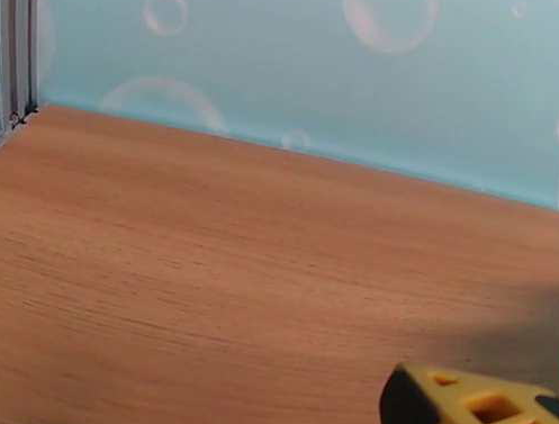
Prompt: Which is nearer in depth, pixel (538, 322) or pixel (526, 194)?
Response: Pixel (538, 322).

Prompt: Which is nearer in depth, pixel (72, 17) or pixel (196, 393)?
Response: Pixel (196, 393).

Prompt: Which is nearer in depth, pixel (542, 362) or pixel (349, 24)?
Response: Pixel (542, 362).

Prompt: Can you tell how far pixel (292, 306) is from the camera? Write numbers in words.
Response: Three hundred two millimetres.

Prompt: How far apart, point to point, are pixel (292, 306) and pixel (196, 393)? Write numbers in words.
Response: Ninety-two millimetres.

